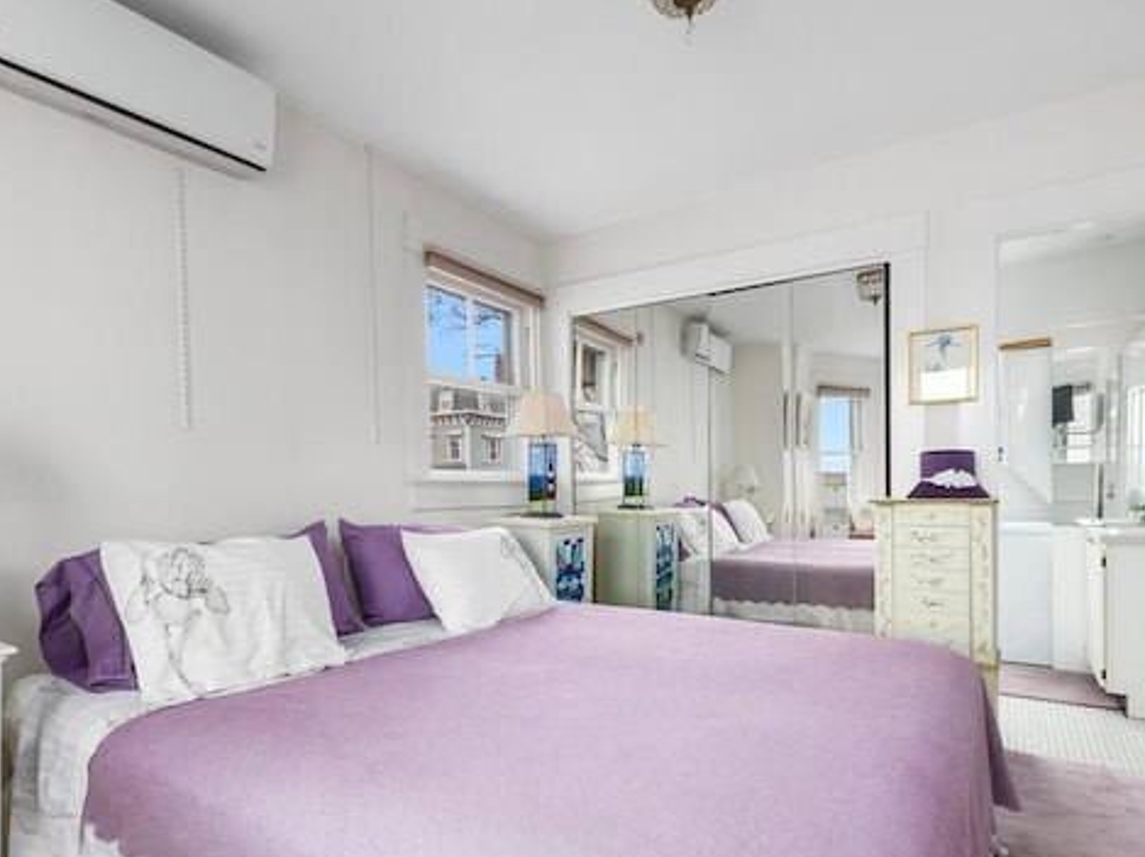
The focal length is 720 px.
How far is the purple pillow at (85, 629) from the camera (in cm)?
186.0
